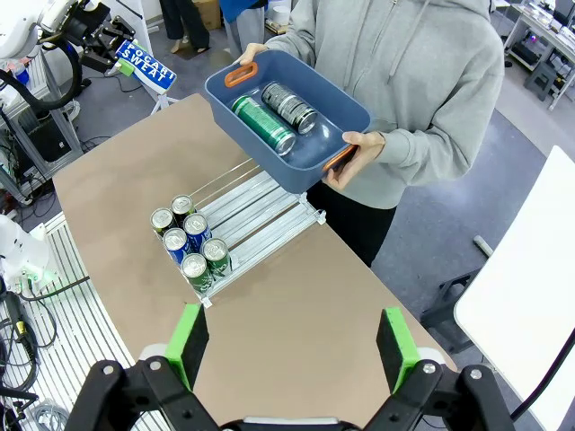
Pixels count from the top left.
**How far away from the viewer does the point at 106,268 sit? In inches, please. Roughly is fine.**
That's 30 inches.

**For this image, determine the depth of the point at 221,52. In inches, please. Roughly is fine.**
It's roughly 101 inches from the lens.

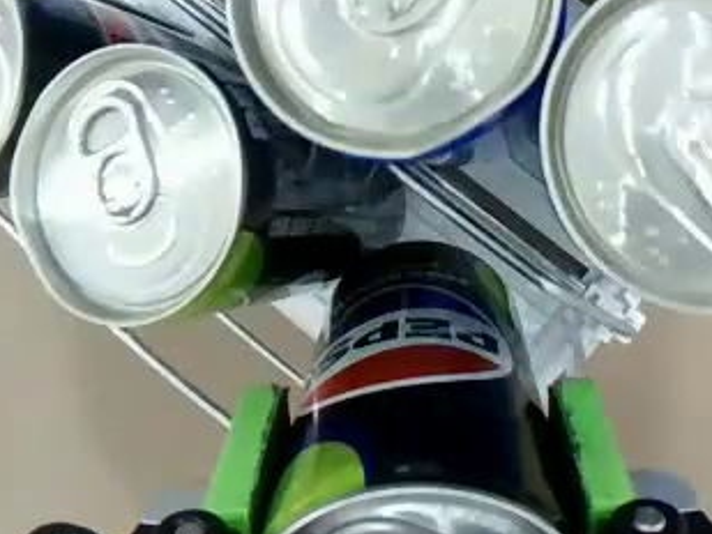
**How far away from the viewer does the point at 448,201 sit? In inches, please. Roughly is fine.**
That's 10 inches.

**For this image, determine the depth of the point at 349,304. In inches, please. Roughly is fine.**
It's roughly 7 inches from the lens.

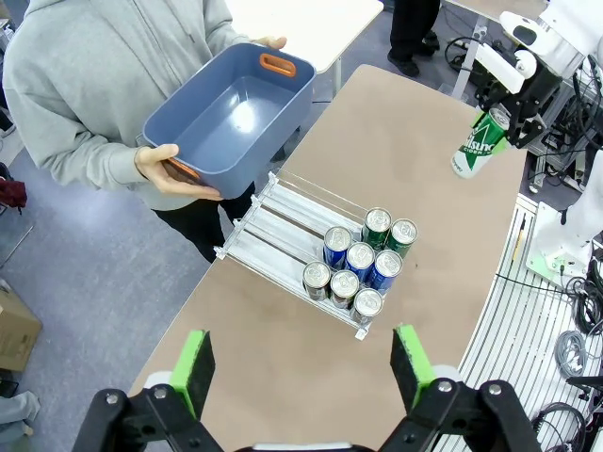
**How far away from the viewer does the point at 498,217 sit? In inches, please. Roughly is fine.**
That's 30 inches.

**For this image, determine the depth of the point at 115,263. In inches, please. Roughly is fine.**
It's roughly 69 inches from the lens.

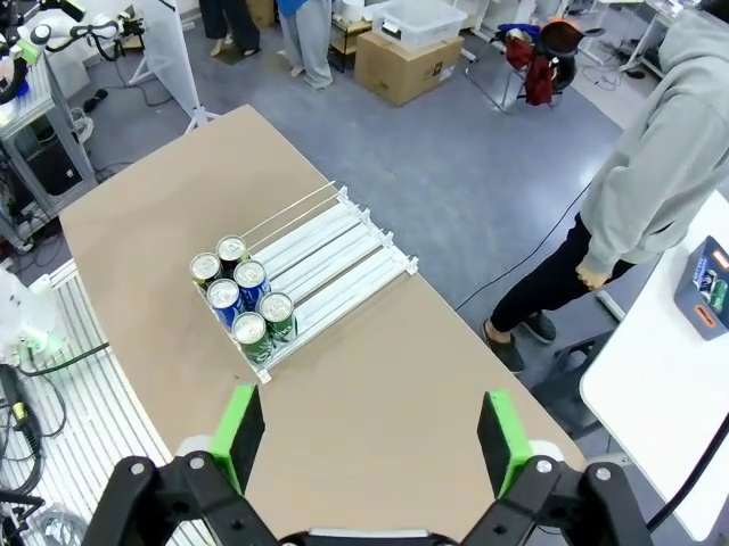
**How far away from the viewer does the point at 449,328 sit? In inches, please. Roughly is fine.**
That's 31 inches.

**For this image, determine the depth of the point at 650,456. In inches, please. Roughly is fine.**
It's roughly 27 inches from the lens.

